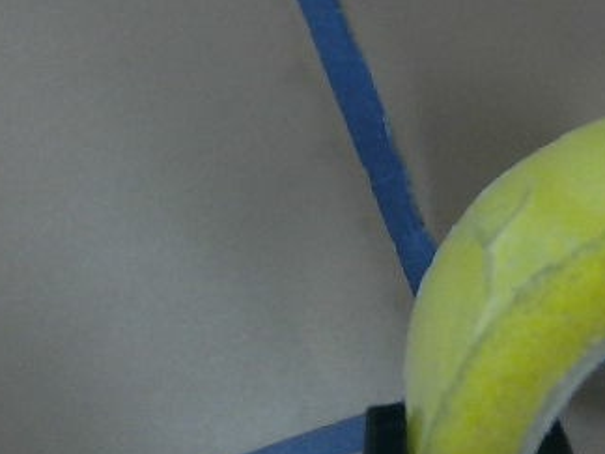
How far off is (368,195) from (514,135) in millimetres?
39

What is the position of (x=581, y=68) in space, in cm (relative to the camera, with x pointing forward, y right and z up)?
(20.3, 6.8, 3.8)

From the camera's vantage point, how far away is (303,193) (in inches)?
8.62

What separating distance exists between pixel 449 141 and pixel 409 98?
14mm

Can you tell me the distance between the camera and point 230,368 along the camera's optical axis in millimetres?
234

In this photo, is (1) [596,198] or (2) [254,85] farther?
(2) [254,85]

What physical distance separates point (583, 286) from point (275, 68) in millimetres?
113

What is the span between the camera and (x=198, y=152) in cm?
21.9

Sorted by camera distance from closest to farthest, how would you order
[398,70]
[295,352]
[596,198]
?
[596,198] < [398,70] < [295,352]

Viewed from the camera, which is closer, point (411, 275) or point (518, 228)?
point (518, 228)

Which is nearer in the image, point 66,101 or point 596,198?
point 596,198

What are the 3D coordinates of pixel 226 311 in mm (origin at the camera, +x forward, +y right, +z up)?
(229, -19, -21)

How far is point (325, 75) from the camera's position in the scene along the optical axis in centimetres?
21.1

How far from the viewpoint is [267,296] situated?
0.227 metres

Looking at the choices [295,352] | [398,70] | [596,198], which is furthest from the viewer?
[295,352]

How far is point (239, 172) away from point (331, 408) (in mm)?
67

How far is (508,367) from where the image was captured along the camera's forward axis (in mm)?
125

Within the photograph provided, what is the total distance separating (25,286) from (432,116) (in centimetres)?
11.3

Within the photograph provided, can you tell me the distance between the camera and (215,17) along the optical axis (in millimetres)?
210

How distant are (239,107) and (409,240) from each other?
5.4 cm

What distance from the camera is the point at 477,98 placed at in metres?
0.208

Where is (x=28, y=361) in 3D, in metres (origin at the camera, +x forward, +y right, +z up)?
(0.239, -0.071, -0.034)

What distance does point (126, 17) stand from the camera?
0.696ft
